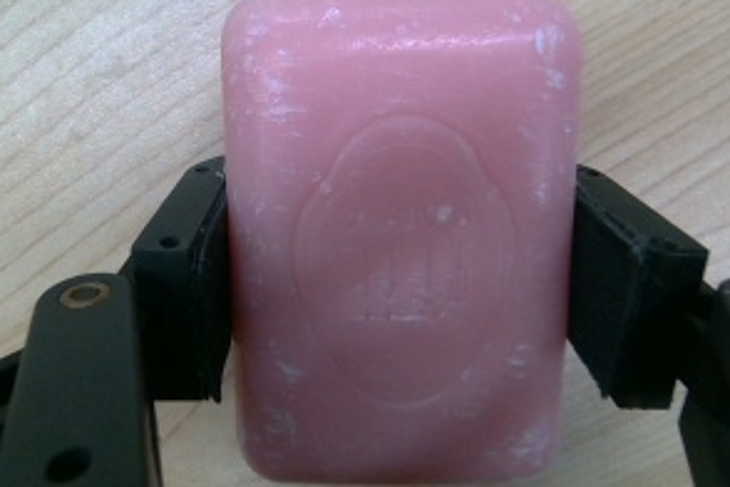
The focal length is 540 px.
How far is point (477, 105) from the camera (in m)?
0.068
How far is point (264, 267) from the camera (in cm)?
7.1
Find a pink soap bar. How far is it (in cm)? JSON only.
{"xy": [403, 93], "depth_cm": 6.7}
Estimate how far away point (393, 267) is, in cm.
7.0
